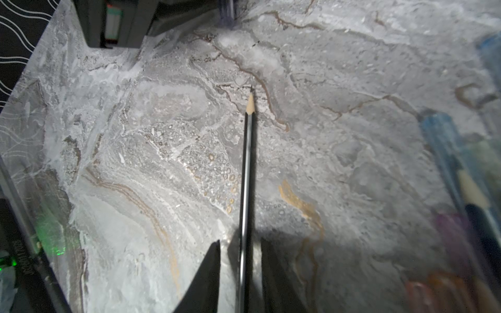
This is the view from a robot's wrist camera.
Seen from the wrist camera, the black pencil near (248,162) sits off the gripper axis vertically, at 36 mm up.
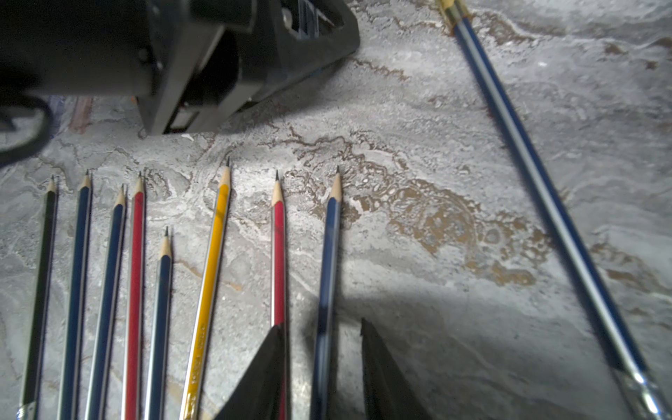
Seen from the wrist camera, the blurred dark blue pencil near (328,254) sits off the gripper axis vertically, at 19 mm up.
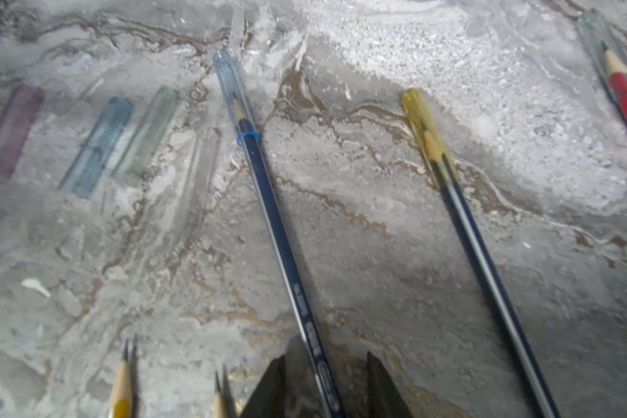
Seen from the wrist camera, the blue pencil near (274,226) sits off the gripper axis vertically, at 39 mm up.
